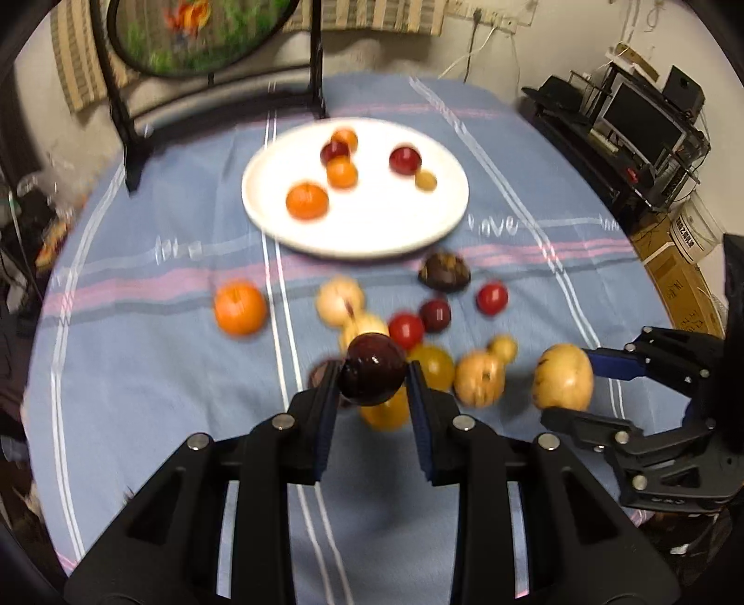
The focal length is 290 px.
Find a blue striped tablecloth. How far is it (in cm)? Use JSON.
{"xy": [139, 396], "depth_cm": 18.1}
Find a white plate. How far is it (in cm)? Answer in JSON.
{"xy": [372, 232], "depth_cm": 28.4}
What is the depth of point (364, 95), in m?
0.45
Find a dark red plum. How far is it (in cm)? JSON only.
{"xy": [372, 369], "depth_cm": 10.8}
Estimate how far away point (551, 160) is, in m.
0.40
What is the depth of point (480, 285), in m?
0.27
